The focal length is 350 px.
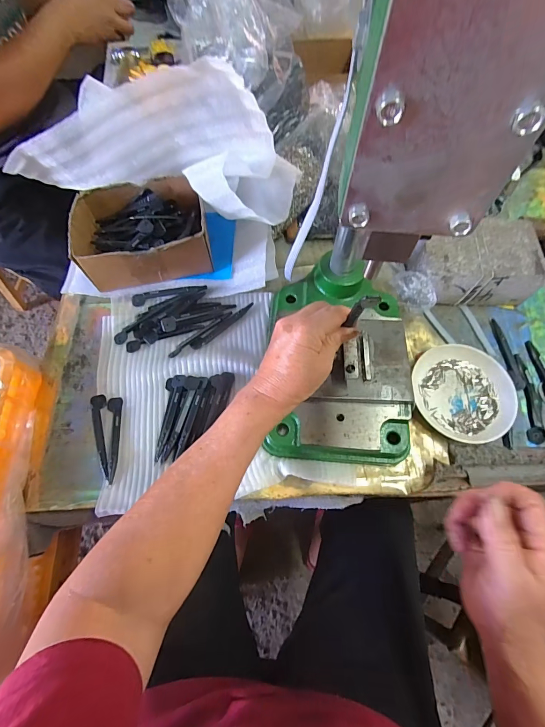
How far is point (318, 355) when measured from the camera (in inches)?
12.38

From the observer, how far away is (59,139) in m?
0.42

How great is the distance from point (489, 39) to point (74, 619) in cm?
34.5

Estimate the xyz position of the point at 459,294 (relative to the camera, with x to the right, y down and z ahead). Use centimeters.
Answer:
(24.0, -8.9, 45.6)

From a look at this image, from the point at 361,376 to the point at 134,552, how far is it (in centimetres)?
26.2

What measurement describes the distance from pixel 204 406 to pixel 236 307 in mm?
143

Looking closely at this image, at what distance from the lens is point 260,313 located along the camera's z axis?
0.47 m

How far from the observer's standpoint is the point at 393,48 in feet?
0.43

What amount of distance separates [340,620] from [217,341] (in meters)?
0.35

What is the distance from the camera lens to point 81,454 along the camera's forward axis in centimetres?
38.8

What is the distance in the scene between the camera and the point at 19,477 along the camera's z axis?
38.5 cm

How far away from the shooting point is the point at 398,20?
0.12 meters

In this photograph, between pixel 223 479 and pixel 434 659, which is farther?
pixel 434 659

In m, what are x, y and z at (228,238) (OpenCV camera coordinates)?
(-0.063, -0.178, 0.505)

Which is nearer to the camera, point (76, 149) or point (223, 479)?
point (223, 479)

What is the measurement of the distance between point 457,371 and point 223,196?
1.157 feet

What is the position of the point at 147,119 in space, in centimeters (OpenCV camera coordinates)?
(-14.1, -27.4, 39.9)

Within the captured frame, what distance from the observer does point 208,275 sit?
1.575 feet

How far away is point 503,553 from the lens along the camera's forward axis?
9.64 inches

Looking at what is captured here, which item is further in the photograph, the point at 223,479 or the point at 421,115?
the point at 223,479

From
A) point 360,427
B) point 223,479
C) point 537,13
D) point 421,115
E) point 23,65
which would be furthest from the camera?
point 23,65

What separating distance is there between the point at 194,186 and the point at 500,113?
14.38 inches

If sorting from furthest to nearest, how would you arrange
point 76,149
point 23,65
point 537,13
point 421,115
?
point 23,65, point 76,149, point 421,115, point 537,13
